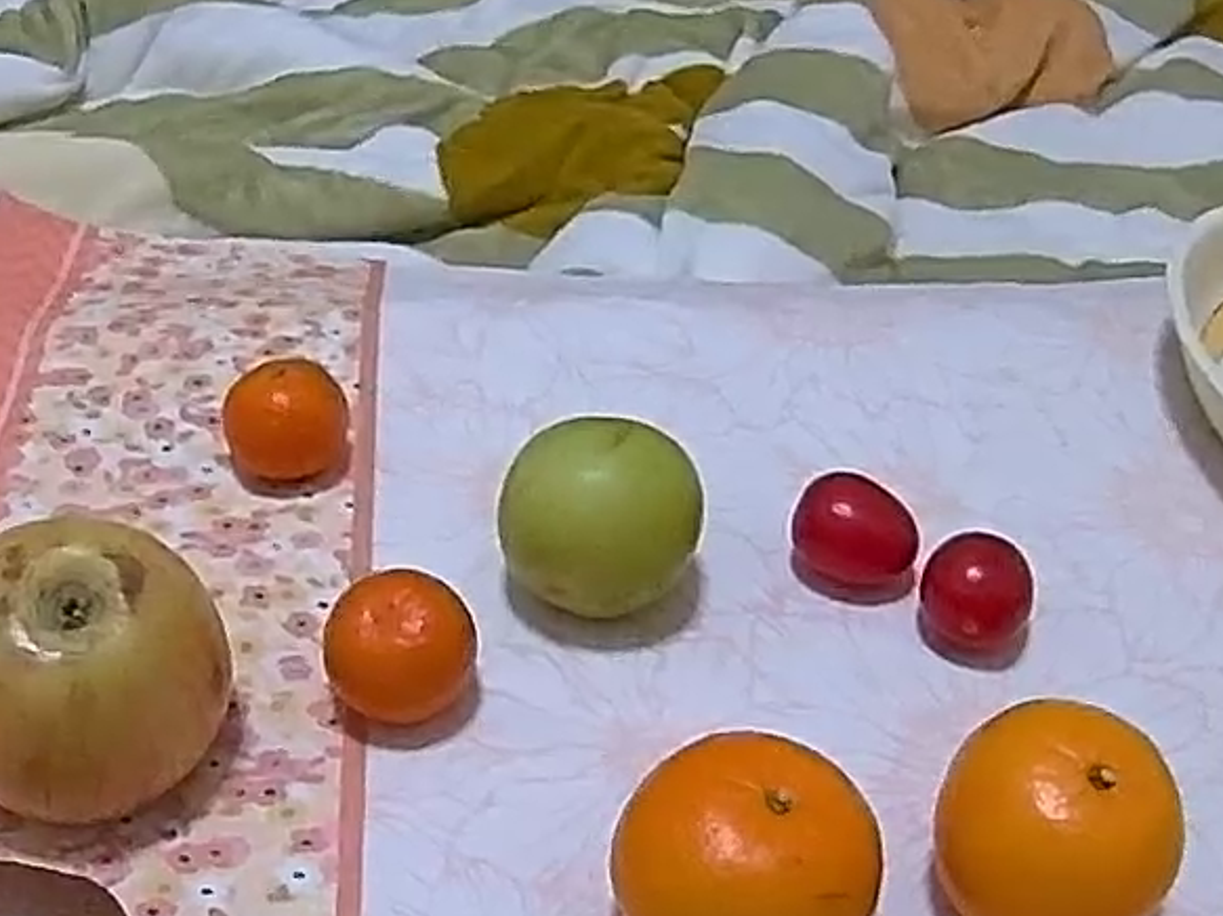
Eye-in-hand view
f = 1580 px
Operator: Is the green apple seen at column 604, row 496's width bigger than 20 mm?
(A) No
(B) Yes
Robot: B
